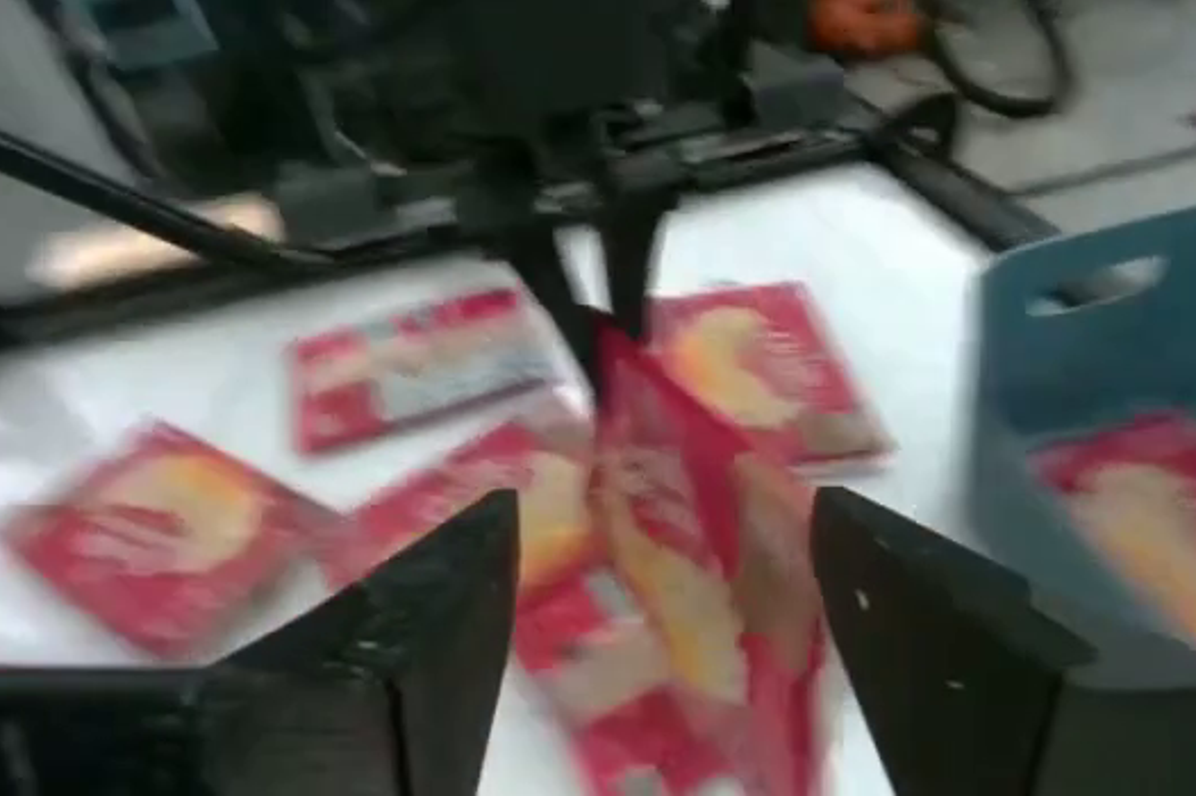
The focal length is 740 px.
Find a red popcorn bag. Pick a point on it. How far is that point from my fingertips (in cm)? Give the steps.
Where the fingertips would meet: at (662, 515), depth ≈ 10.9 cm
Red popcorn bag: at (162, 542), depth ≈ 37.3 cm
Forward = object depth − fingertip depth = 37.3 − 10.9 = 26.4 cm
Right of the fingertips ≈ -22.9 cm
Down from the fingertips ≈ 5.9 cm
Straight-line distance = √(forward² + right² + down²) = √(26.4² + (-22.9)² + 5.9²) = 35.4 cm
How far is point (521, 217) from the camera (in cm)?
21.5
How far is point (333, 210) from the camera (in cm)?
21.4
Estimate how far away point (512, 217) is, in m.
0.215
